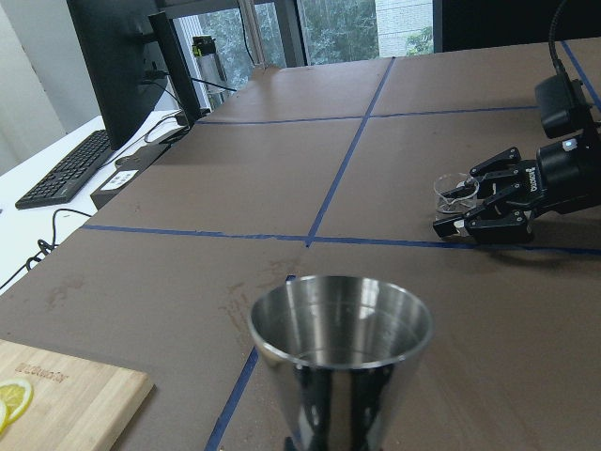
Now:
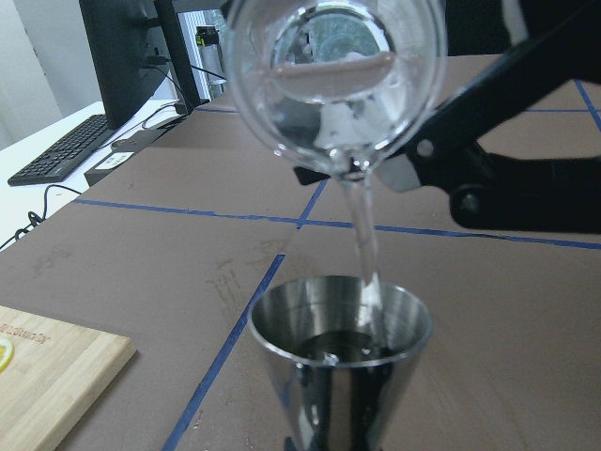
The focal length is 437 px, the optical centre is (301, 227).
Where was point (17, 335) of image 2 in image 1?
[35, 375]
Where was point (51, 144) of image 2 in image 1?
[55, 163]
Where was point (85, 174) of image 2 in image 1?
[92, 195]
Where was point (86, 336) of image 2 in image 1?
[103, 373]
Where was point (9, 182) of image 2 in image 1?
[17, 206]
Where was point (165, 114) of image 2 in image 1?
[167, 125]
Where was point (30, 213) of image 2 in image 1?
[39, 241]
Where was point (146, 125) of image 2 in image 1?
[148, 139]
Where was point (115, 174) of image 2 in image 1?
[122, 195]
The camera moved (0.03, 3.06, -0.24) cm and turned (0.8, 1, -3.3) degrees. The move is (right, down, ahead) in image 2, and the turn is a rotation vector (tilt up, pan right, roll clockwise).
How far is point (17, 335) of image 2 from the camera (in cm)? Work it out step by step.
Match in image 1: (35, 375)
Lens distortion: small
Corrected for the turn = (35, 375) rotated by (-0.8, -1, 3.3) degrees = (15, 367)
Parallax in y = 367 − 335 = 32 px
Pixels from centre = 367 − 227 = 140 px
Depth = (focal length × move down − pixels from centre × move ahead) ÷ parallax = (437 × 3.06 − 140 × (-0.24)) ÷ 32 = (1337.22 − (-33.6)) ÷ 32 = 1370.82 ÷ 32 = 42.8 cm
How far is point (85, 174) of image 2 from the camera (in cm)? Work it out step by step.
Match in image 1: (92, 195)
Lens distortion: small
Corrected for the turn = (92, 195) rotated by (-0.8, -1, 3.3) degrees = (85, 189)
Parallax in y = 189 − 174 = 15 px
Pixels from centre = 189 − 227 = -38 px
Depth = (focal length × move down − pixels from centre × move ahead) ÷ parallax = (437 × 3.06 − (-38) × (-0.24)) ÷ 15 = (1337.22 − 9.12) ÷ 15 = 1328.1 ÷ 15 = 88.5 cm
